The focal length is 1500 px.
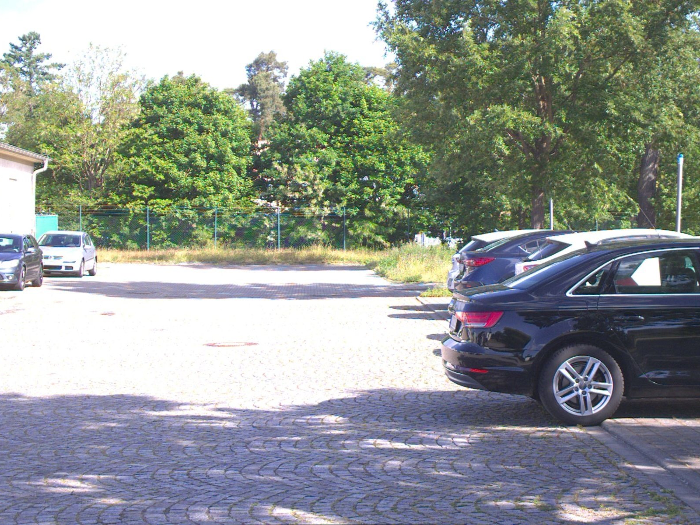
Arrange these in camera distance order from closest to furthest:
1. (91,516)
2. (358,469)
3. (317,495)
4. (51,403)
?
(91,516), (317,495), (358,469), (51,403)

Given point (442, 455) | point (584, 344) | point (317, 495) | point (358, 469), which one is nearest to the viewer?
point (317, 495)

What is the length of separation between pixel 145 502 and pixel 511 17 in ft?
76.8

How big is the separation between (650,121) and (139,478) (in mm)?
22400

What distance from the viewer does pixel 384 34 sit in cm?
3483

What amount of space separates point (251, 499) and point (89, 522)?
1.14 metres

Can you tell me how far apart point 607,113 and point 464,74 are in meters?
3.15

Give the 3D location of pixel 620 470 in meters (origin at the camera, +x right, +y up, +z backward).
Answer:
(1.79, -1.37, -9.97)

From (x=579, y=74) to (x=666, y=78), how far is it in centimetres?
205

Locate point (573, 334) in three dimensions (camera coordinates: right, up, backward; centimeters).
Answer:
(175, -56, -1178)

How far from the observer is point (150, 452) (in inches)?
454

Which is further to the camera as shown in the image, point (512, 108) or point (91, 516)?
point (512, 108)

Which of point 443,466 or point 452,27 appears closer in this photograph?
point 443,466

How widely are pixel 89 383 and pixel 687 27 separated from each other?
17989 mm

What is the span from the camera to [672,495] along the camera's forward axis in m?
9.05

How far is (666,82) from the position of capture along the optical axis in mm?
31304

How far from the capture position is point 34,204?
172 ft

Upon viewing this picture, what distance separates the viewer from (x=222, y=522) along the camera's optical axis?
27.7 ft

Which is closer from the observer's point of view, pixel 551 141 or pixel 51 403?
pixel 51 403

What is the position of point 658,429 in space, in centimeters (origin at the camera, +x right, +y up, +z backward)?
(243, -131, -1182)

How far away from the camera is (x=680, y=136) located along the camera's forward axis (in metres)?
33.4

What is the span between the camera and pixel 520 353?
38.5ft

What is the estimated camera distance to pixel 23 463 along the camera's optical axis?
11.0 metres
